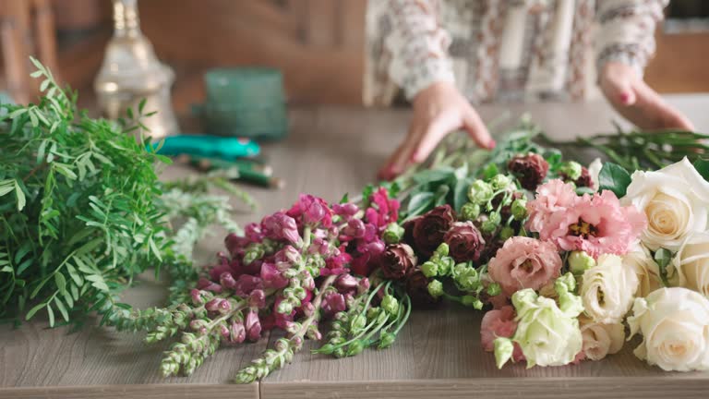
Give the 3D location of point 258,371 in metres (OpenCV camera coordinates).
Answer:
(-0.08, 0.14, 0.57)

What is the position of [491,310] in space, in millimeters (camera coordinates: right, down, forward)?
(126, 103, 630)

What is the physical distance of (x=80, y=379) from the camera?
0.59 metres

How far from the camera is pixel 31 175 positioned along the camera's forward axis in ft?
2.31

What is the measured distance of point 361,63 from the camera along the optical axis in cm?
347

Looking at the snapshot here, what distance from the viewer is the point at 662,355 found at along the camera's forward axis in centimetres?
57

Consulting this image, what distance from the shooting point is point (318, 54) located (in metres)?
3.50

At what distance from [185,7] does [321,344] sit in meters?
3.23

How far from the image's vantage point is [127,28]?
1.21m

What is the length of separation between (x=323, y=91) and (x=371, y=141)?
2.34 meters

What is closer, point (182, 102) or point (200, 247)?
point (200, 247)

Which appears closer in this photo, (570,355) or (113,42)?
(570,355)

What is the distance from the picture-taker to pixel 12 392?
1.92 ft

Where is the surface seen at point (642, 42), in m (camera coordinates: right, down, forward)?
(0.52, -0.28, 1.23)

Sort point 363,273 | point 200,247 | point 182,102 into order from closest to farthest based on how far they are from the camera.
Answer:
point 363,273
point 200,247
point 182,102

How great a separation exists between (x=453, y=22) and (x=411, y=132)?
47 centimetres

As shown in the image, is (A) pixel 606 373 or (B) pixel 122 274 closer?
(A) pixel 606 373

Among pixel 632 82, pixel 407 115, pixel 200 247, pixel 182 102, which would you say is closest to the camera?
pixel 200 247

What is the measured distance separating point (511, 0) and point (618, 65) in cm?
37

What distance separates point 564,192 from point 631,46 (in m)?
0.71

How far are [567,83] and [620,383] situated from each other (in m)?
1.16

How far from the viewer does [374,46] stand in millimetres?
1568

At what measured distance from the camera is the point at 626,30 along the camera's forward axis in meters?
1.24
